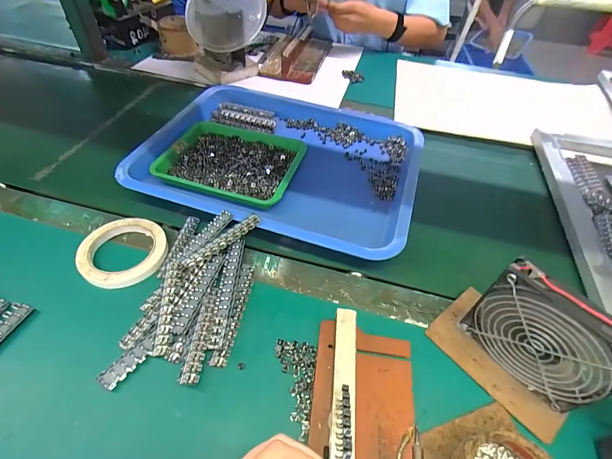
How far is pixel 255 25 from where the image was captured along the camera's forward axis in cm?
70.9

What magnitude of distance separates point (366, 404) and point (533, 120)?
0.737 meters

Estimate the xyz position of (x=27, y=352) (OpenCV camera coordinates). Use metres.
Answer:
(-0.286, 0.126, 0.341)

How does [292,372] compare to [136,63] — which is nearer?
[292,372]

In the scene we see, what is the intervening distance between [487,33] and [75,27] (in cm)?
248.4

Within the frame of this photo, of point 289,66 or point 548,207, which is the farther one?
point 289,66

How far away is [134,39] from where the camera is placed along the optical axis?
0.860 metres

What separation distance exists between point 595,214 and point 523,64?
227.5 cm

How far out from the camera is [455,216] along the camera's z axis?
1.753 ft

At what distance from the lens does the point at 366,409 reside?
0.322 metres

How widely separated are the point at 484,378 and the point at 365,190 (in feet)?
1.009

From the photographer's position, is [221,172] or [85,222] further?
[221,172]

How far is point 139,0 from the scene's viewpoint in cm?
87.7

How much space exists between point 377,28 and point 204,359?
2.874 ft

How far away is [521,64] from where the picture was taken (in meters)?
2.244

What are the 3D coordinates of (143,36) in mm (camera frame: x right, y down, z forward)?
(-426, -505, 871)

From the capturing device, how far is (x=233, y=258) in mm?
417

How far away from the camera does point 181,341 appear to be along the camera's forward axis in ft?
1.162

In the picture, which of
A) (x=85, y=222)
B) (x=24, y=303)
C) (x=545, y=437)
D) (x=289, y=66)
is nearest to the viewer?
(x=545, y=437)

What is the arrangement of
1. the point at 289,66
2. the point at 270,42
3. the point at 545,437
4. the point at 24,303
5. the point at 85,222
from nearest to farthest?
the point at 545,437, the point at 24,303, the point at 85,222, the point at 289,66, the point at 270,42

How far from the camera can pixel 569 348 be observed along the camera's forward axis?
0.938ft

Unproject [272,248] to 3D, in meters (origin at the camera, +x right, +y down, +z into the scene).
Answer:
(-0.046, 0.025, 0.452)

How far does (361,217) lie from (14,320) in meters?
0.443
